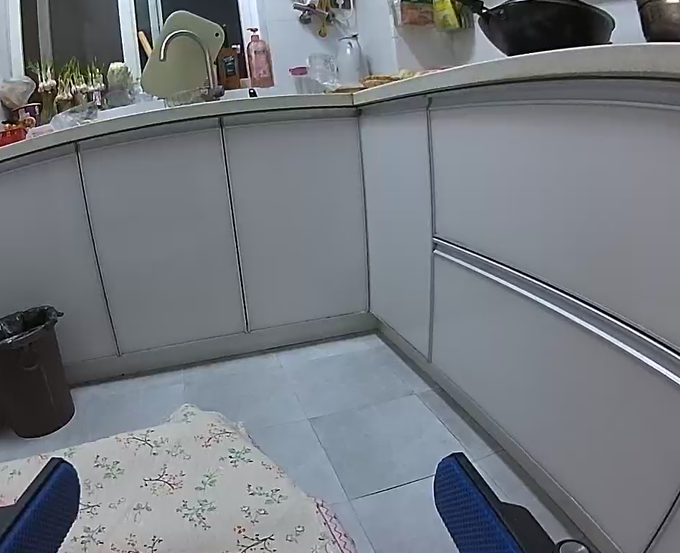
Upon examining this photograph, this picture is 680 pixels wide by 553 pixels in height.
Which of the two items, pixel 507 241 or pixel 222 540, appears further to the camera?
pixel 507 241

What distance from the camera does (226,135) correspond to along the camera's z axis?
3.791 feet

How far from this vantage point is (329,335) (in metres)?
1.437

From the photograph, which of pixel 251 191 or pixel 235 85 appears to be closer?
pixel 251 191

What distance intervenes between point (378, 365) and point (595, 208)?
85.6 centimetres

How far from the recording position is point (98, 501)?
41.9 centimetres

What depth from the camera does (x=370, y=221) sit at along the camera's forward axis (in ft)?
4.404

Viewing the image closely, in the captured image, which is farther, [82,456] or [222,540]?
[82,456]

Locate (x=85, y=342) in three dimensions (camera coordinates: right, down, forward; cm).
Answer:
(-75.4, 18.3, 115.1)

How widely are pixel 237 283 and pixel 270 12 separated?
1.181m

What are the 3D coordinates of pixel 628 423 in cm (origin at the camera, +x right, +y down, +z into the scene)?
(43.6, 18.9, 52.1)

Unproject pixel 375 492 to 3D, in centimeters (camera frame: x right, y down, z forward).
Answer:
(8.3, 41.7, 79.5)

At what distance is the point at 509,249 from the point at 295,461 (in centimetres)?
61.4

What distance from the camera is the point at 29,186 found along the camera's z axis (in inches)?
38.63

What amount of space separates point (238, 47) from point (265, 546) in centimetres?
180.0

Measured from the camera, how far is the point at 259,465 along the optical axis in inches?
19.96

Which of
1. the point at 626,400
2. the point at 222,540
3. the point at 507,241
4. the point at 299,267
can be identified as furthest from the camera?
the point at 299,267

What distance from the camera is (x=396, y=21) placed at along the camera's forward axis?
57.29 inches

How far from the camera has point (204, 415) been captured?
59.8 centimetres

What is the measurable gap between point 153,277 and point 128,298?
96mm

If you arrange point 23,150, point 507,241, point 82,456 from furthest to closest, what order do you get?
point 23,150
point 507,241
point 82,456

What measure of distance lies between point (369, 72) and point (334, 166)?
65.8cm

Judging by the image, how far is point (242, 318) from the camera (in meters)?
1.314
